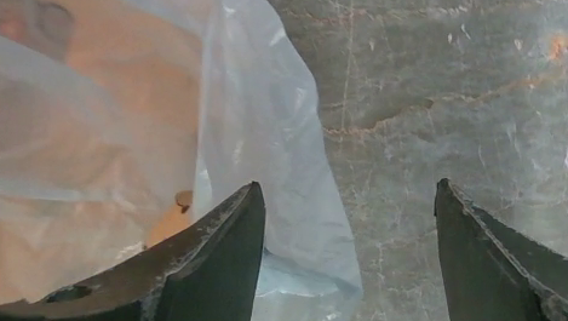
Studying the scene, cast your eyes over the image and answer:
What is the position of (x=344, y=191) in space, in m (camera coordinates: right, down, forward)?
(0.031, 0.015, 0.259)

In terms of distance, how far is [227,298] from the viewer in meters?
0.106

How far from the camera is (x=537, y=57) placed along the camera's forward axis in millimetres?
236

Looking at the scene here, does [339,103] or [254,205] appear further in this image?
[339,103]

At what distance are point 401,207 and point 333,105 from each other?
0.204 ft

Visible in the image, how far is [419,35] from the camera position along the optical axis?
10.11 inches

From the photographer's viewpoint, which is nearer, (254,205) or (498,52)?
(254,205)

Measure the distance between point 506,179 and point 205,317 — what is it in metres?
0.184

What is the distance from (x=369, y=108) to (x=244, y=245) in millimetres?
154

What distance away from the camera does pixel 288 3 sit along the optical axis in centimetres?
28.3

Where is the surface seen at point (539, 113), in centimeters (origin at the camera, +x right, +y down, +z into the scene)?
(12.1, -2.2, 23.3)

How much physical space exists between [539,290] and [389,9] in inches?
8.51

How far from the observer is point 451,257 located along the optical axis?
0.399 feet

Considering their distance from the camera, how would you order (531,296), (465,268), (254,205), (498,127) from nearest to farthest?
(531,296)
(465,268)
(254,205)
(498,127)

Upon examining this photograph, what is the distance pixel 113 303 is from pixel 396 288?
0.192m

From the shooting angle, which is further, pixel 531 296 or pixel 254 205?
pixel 254 205

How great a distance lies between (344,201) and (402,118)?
0.050 metres

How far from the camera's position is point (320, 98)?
270mm

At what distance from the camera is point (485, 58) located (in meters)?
0.244

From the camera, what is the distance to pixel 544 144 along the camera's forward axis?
230 mm

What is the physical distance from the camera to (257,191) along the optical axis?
0.144 m

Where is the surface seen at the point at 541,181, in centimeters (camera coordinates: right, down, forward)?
(11.9, 1.0, 22.9)

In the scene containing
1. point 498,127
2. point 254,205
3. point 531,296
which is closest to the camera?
point 531,296
